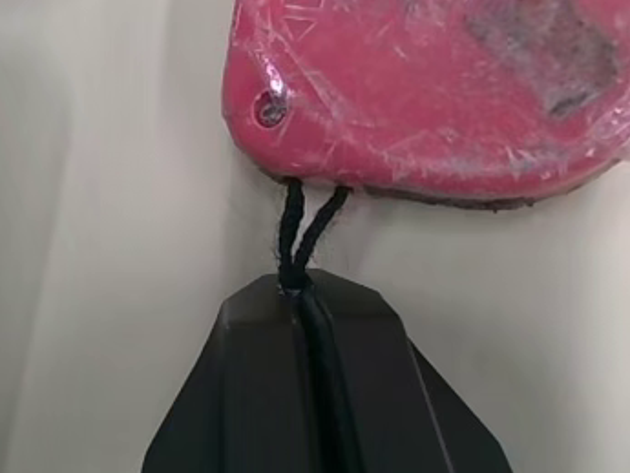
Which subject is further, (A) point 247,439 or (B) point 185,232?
(B) point 185,232

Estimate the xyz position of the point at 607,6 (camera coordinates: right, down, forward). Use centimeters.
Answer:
(3.5, -2.8, 9.1)

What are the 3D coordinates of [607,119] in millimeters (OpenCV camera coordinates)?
(35, -14, 91)

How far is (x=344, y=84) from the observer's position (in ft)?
0.30

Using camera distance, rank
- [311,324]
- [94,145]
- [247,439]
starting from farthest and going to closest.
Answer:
[94,145]
[311,324]
[247,439]

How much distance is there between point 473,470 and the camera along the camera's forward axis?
0.07 meters

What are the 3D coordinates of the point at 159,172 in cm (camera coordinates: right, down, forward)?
(-2.3, -1.0, 10.4)

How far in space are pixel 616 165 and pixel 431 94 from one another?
0.090ft

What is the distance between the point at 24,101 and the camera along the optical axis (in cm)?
10.7

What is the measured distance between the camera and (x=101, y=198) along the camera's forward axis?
0.343 feet

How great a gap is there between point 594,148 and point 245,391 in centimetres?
5.3

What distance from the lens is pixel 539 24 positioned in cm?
9.1

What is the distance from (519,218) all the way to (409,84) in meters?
0.02

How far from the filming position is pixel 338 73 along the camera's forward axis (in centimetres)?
9.2

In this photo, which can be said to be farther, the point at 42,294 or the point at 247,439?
the point at 42,294

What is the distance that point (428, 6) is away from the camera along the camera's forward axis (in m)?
0.09

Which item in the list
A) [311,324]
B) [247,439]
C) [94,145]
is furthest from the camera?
[94,145]

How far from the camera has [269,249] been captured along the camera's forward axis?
0.10 metres

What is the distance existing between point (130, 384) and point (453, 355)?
4.6cm

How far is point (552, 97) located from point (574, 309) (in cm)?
2.8

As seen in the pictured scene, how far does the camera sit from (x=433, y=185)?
0.307 feet
